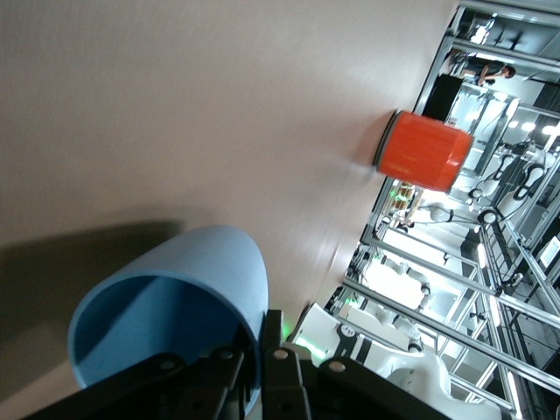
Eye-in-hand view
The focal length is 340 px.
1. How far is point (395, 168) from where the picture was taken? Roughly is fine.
0.89 metres
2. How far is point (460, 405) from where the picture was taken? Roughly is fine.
0.73 metres
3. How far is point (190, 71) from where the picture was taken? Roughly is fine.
0.17 metres
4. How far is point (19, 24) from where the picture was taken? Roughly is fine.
0.10 metres
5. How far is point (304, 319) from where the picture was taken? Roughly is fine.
0.87 metres
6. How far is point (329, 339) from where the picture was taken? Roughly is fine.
0.84 metres
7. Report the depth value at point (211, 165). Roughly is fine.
0.22 metres
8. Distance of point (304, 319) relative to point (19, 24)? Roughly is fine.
0.85 metres
